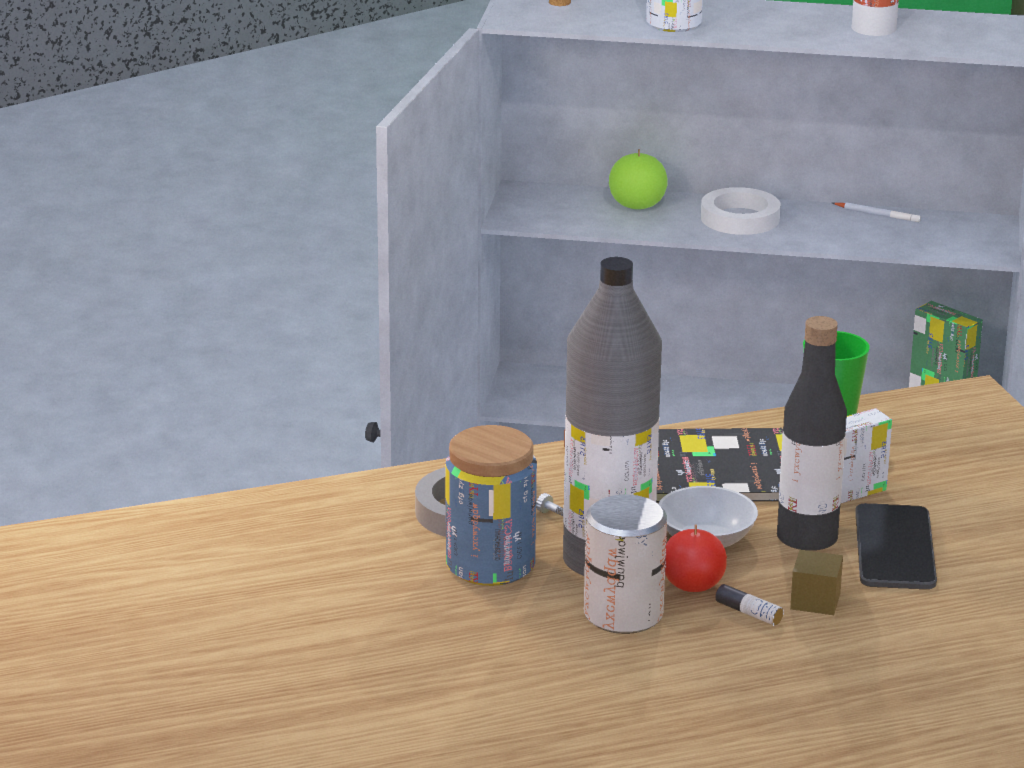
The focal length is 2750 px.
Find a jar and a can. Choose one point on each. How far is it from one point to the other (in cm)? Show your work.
Jar: at (491, 505), depth: about 256.0 cm
Can: at (625, 563), depth: about 249.4 cm
Gap across the image: about 13.2 cm
Depth gap = 256.0 - 249.4 = 6.6 cm
Straight-line distance = sqrt(gap across the image^2 + depth gap^2) = sqrt(13.2^2 + 6.6^2) = 14.8 cm
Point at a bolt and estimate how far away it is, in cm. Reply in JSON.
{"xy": [548, 505], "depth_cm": 272.1}
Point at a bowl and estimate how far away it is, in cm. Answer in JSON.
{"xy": [710, 512], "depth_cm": 271.4}
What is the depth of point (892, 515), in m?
2.72
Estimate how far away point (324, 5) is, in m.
6.23
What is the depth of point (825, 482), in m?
2.64
